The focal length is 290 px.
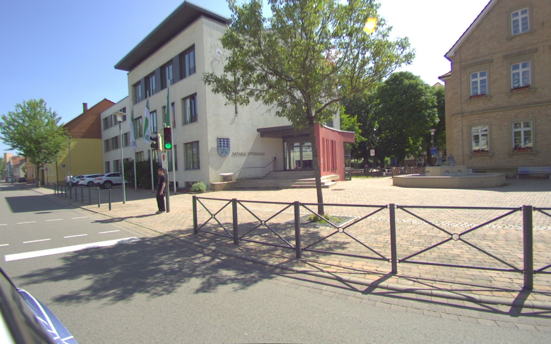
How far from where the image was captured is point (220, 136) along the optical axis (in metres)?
19.6

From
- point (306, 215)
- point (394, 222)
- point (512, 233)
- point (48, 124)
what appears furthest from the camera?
point (48, 124)

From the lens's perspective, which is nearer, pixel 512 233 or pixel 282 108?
pixel 512 233

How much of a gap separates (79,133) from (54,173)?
6.83m

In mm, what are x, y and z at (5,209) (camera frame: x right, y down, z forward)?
(-13457, 1918, 14475)

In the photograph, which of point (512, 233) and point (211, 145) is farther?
point (211, 145)

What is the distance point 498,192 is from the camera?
11.8 m

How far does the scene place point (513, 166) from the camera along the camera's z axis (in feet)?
67.0

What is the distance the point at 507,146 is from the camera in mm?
20679

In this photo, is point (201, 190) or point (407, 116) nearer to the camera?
point (201, 190)

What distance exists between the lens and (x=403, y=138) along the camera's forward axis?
128ft

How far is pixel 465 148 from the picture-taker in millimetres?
22503

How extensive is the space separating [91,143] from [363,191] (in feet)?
147

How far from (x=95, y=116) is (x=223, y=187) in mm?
37140

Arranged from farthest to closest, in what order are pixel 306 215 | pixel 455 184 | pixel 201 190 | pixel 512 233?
pixel 201 190, pixel 455 184, pixel 306 215, pixel 512 233

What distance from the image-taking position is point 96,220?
32.5ft

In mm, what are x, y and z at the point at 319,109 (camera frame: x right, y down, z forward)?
(1326, -1643, 7857)

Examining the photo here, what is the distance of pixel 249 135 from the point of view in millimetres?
21406

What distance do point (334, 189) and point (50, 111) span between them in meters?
43.0

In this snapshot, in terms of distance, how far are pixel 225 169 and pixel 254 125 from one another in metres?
4.25

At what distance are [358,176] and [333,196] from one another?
70.2 ft

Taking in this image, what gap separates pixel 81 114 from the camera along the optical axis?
43.9 meters

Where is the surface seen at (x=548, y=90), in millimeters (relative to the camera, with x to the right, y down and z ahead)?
(18411, -5222, 19029)
